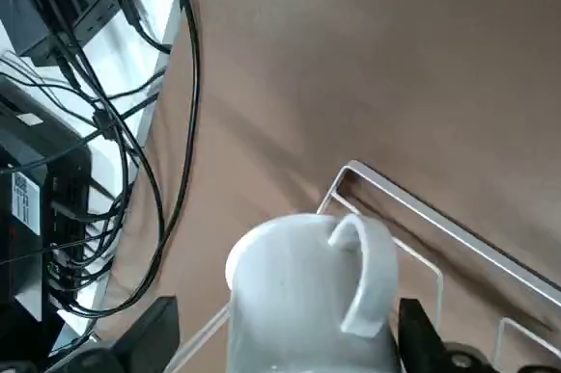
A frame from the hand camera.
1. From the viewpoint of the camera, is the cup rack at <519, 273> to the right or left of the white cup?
right
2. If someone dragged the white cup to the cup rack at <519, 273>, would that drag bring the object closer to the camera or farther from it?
farther
